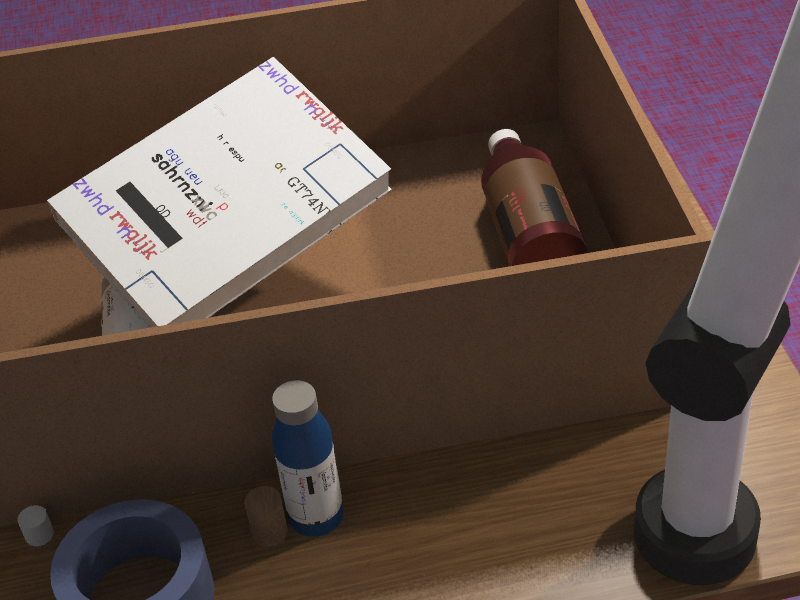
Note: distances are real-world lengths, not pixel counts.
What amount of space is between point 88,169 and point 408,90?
31.6 cm

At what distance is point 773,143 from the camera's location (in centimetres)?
70.3

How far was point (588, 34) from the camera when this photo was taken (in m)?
1.18

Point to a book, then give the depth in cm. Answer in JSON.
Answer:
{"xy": [220, 197], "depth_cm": 111.8}

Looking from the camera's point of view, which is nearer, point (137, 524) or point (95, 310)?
point (137, 524)

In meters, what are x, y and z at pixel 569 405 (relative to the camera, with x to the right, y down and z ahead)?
(0.132, 0.082, 1.057)

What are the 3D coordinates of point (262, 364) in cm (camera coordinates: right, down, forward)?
(-9.8, 4.6, 97.1)

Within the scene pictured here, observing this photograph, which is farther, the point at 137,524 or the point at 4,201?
the point at 4,201

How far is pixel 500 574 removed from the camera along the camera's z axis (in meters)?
0.97

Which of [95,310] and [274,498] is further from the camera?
[95,310]

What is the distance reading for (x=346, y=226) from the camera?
1264 mm

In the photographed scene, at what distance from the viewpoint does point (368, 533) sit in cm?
100.9

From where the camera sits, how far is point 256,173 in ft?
3.71

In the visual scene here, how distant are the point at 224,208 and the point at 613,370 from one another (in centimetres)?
34.1

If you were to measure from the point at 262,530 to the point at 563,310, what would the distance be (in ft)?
0.89

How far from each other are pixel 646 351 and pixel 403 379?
0.19 metres

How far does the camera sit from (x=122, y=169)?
113.3cm

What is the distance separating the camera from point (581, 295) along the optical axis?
0.98 meters
